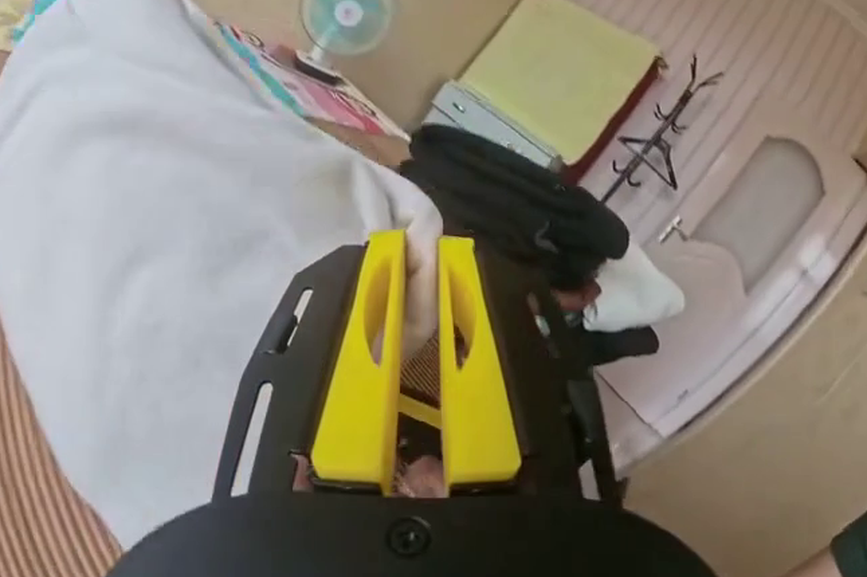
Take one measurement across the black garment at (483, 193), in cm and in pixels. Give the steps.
Actual size ≈ 37.6 cm
Edge pixels: (411, 156), (608, 258)
Apparent size = √((608 - 411)² + (258 - 156)²) = 222 px
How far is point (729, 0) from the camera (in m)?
1.958
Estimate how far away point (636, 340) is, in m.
0.729
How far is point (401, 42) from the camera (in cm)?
204.3
